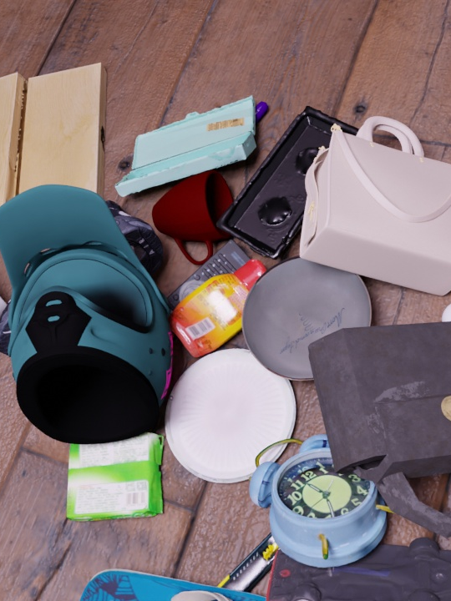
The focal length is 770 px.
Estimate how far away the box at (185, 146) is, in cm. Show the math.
Edge pixels: (116, 184), (256, 142)
Actual size: about 19.5 cm
Size in pixels = sqrt((256 - 116)^2 + (184 - 142)^2) = 146 px
Depth = focal length * actual size / size in pixels = 770 * 19.5 / 146 = 102.8 cm
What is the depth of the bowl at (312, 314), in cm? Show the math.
Edge pixels: (263, 365), (360, 276)
Actual size: about 14.9 cm
Size in pixels = sqrt((360 - 263)^2 + (365 - 276)^2) = 132 px
Depth = focal length * actual size / size in pixels = 770 * 14.9 / 132 = 86.9 cm
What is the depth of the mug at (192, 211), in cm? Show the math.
Edge pixels: (221, 174), (163, 234)
Actual size: about 10.5 cm
Size in pixels = sqrt((221 - 163)^2 + (234 - 174)^2) = 83 px
Depth = focal length * actual size / size in pixels = 770 * 10.5 / 83 = 97.4 cm
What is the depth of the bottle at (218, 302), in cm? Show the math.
Edge pixels: (178, 338), (266, 268)
Actual size: about 13.4 cm
Size in pixels = sqrt((266 - 178)^2 + (338 - 268)^2) = 112 px
Depth = focal length * actual size / size in pixels = 770 * 13.4 / 112 = 92.1 cm
